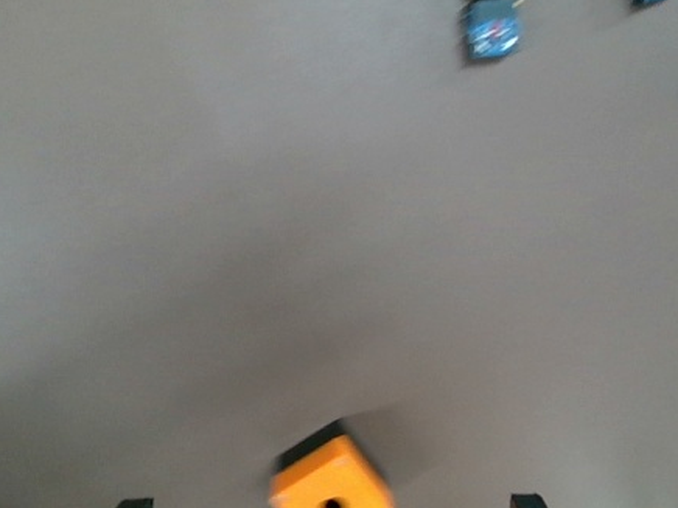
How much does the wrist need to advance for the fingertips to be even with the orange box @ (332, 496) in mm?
321mm.
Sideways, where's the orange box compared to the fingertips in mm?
Left by 19mm.
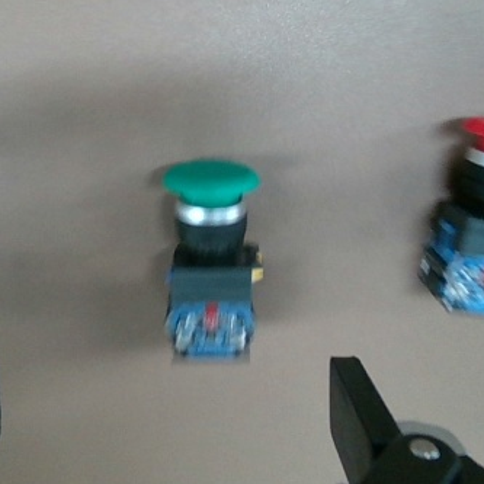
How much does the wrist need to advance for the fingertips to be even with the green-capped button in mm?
58mm.
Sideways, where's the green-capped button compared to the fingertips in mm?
Right by 12mm.
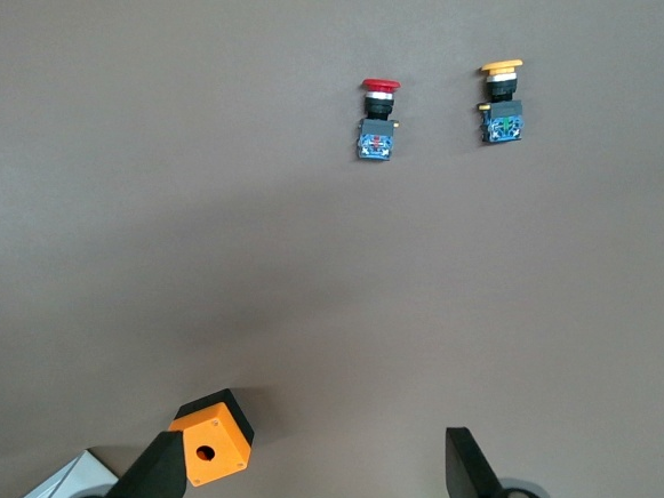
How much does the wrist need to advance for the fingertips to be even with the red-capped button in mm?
293mm.
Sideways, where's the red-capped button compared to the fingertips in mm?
Right by 45mm.
